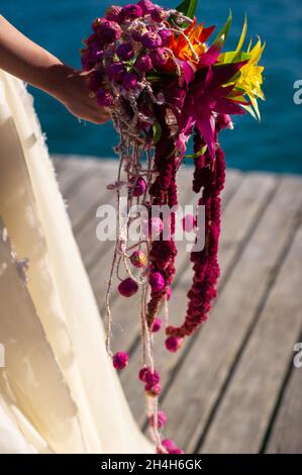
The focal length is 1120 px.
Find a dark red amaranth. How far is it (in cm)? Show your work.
Location: (163, 198)
Edges: (151, 327), (165, 109)
Apparent size = sqrt((165 - 151)^2 + (327 - 109)^2) = 218 px
Physical size ≈ 34.8 cm
Depth = focal length * physical size / apparent size = 1120 * 34.8 / 218 = 178.8 cm
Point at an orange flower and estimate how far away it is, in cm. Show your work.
Location: (194, 39)
Edges: (175, 55), (214, 26)
Apparent size = sqrt((214 - 175)^2 + (55 - 26)^2) = 49 px
Physical size ≈ 7.6 cm
Depth = focal length * physical size / apparent size = 1120 * 7.6 / 49 = 173.7 cm
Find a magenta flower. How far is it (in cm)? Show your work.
Location: (209, 98)
Edges: (199, 130), (216, 52)
Apparent size = sqrt((216 - 199)^2 + (130 - 52)^2) = 80 px
Physical size ≈ 12.5 cm
Depth = focal length * physical size / apparent size = 1120 * 12.5 / 80 = 175.0 cm
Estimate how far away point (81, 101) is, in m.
1.729
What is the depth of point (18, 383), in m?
1.900
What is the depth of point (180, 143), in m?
1.755
